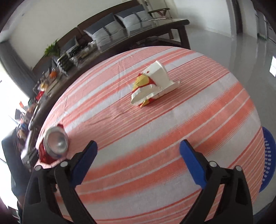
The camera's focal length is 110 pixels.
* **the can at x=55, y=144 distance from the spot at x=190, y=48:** 156.6 centimetres
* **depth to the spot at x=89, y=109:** 23.2 centimetres
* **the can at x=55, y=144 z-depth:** 15.6 centimetres
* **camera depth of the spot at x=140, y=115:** 16.3 centimetres
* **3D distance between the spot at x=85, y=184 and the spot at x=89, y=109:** 16.5 centimetres
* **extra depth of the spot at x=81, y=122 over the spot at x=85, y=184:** 8.9 centimetres
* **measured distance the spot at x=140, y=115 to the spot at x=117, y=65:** 23.6 centimetres
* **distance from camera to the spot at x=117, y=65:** 31.9 centimetres
